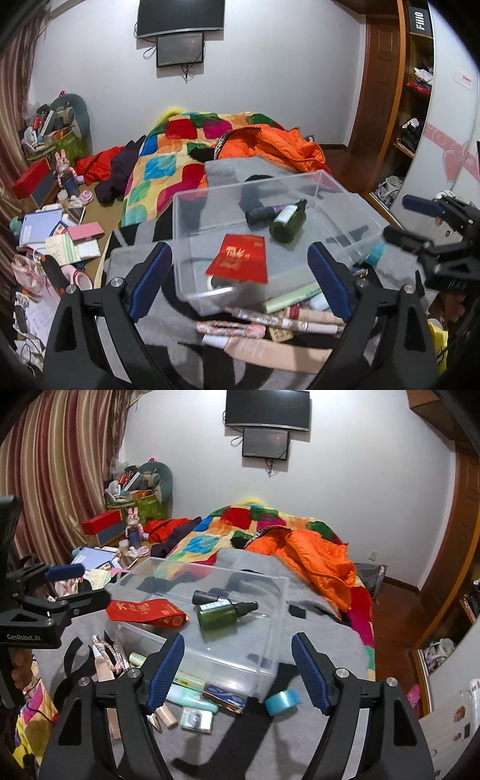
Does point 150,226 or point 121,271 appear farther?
point 150,226

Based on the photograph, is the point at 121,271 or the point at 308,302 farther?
the point at 121,271

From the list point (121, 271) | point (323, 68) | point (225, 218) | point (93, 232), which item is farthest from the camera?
point (323, 68)

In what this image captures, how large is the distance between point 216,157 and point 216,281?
17.84 inches

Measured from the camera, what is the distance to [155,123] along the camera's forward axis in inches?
59.94

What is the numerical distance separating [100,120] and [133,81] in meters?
0.51

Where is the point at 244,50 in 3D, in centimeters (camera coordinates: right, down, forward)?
(3.7, -130.1, 130.4)

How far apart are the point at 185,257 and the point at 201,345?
0.11m

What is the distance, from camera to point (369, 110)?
1.66 meters

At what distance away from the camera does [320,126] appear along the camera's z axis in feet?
6.63

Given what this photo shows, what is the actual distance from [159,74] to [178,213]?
160.0 cm

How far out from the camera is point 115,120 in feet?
4.42

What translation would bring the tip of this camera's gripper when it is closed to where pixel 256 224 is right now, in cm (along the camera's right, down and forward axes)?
(2.8, 1.7, 17.7)

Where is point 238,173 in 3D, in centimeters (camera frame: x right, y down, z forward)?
(-0.4, -4.6, 43.3)

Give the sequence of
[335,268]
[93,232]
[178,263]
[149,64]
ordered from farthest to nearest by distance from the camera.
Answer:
[149,64], [93,232], [178,263], [335,268]

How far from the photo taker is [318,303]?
178 mm

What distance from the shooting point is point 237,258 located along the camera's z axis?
0.19 m

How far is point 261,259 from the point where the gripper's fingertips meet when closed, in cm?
7.5

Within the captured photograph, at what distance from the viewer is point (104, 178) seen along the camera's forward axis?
0.84 meters

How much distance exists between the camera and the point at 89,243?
0.51m

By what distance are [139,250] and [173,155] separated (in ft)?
1.71

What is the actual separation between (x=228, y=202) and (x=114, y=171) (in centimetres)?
75.4

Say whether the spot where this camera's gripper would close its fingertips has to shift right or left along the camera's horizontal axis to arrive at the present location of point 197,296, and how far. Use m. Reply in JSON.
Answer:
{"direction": "left", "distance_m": 0.036}

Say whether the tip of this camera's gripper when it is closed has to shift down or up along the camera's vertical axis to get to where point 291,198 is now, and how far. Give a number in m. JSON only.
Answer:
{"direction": "up", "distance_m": 0.025}

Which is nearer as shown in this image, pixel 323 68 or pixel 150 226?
pixel 150 226

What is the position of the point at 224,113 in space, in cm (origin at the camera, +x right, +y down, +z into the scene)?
(-14.7, -78.4, 166.7)

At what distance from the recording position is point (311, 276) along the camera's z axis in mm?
185
